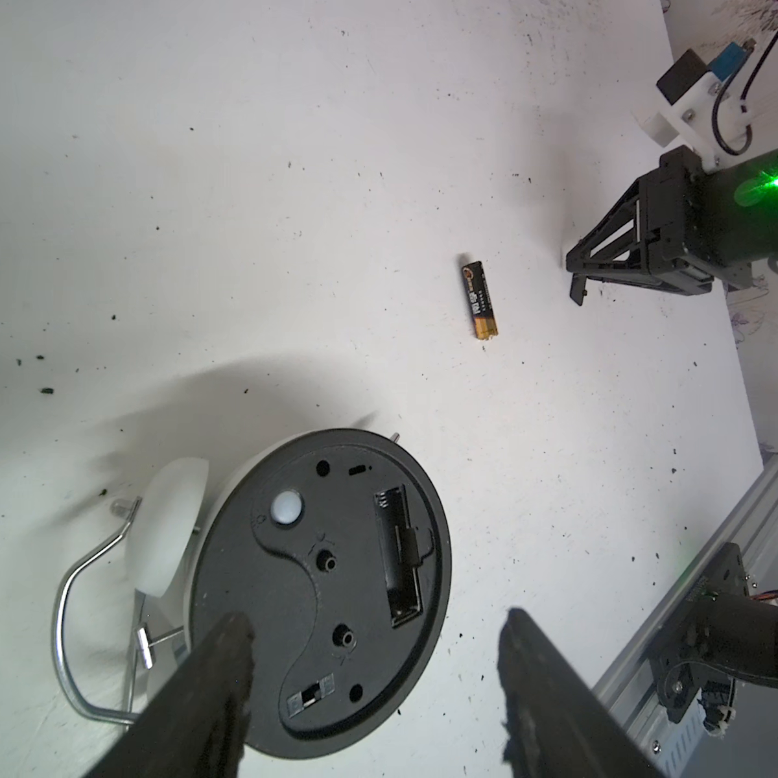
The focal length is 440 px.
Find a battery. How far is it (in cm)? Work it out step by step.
Pixel: (473, 271)
Opposite edges: (470, 263), (488, 338)
Apparent size = √((488 − 470)² + (338 − 263)²) = 77 px
Physical size ≈ 5.0 cm
Depth = focal length × physical size ÷ apparent size = 440 × 5.0 ÷ 77 = 28.6 cm
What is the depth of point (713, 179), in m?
0.277
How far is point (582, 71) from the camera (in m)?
0.417
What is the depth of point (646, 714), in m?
0.380
